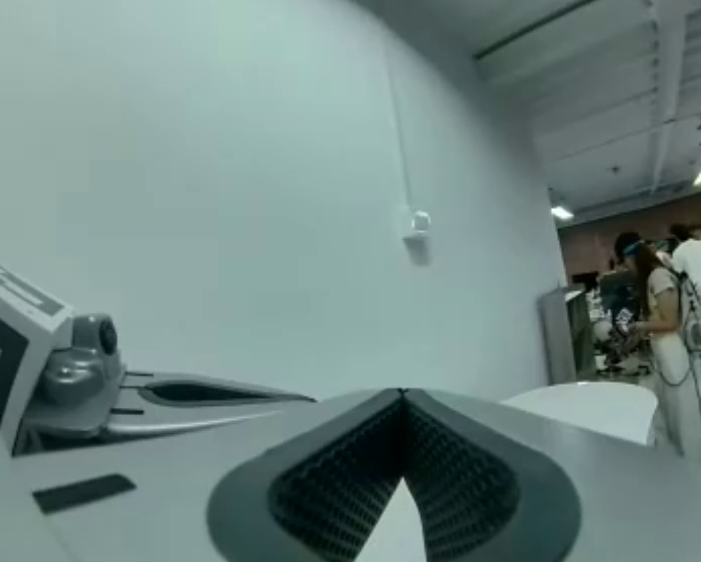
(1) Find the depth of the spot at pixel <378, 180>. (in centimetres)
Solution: 80.2
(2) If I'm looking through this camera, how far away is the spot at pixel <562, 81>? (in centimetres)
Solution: 166.9
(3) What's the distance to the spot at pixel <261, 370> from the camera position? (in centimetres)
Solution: 55.1
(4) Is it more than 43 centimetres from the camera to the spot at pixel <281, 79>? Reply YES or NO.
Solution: YES.
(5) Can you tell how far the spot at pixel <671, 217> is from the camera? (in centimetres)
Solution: 313.8
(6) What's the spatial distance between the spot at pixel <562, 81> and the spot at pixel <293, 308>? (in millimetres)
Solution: 2537
